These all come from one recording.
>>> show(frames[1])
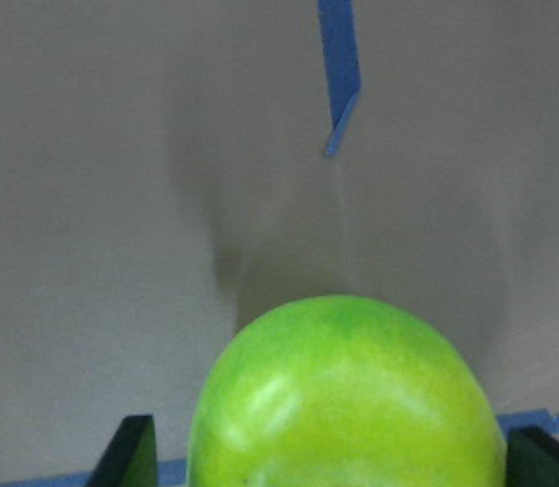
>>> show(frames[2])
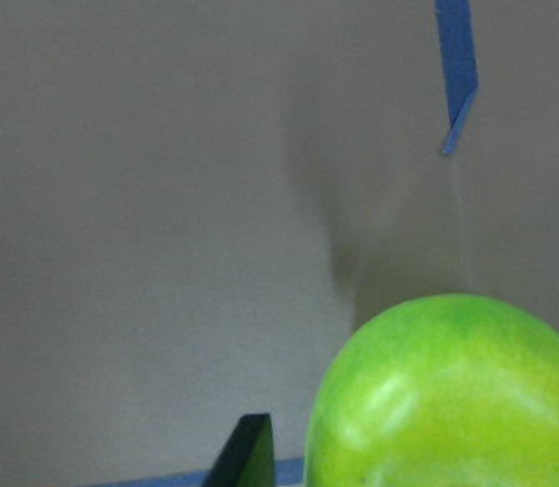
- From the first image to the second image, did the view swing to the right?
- no
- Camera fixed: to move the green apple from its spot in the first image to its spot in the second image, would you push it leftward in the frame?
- no
